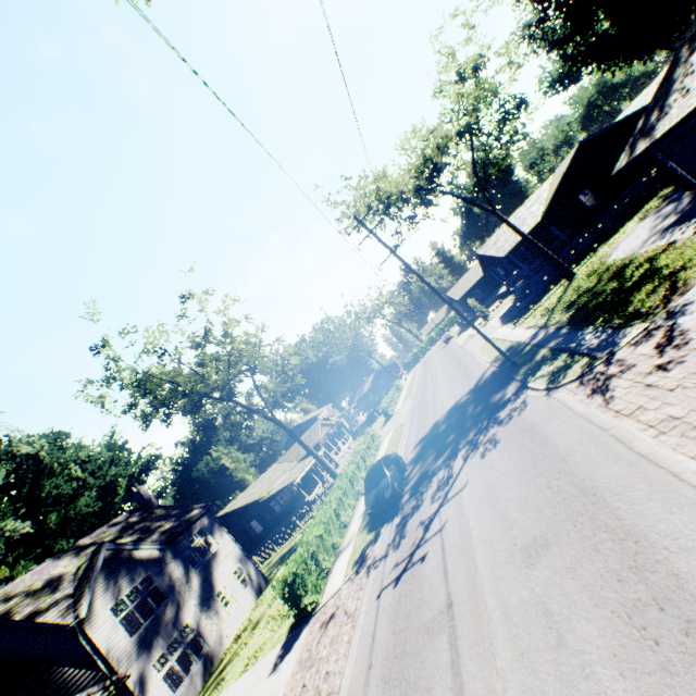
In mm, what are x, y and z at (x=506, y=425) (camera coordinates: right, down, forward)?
(6152, 3023, 13531)

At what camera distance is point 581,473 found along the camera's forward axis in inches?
314

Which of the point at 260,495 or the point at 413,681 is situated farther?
the point at 260,495

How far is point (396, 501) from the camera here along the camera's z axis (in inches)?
631

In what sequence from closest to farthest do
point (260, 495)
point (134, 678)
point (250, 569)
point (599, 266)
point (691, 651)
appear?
point (691, 651) < point (134, 678) < point (599, 266) < point (250, 569) < point (260, 495)

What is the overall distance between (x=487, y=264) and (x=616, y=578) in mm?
38144

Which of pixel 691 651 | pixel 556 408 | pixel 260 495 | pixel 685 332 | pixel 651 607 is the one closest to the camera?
pixel 691 651

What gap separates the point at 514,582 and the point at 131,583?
21.4 meters

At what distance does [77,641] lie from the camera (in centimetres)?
1673

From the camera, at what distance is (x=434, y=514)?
12367 millimetres

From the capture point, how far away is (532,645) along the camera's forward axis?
568 centimetres

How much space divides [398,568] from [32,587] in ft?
70.4

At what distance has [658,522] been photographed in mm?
5609

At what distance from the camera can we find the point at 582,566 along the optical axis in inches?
240

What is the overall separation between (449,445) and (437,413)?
7.83 m

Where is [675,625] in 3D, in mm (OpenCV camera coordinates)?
(4118, 3490, 4371)

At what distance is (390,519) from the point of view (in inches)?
610

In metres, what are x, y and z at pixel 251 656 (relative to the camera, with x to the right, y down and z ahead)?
(-4.40, 14.11, 15.92)

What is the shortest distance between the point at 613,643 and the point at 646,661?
0.47 meters

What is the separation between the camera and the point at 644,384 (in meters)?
8.62

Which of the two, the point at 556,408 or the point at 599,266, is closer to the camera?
the point at 556,408

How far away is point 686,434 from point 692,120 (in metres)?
17.5
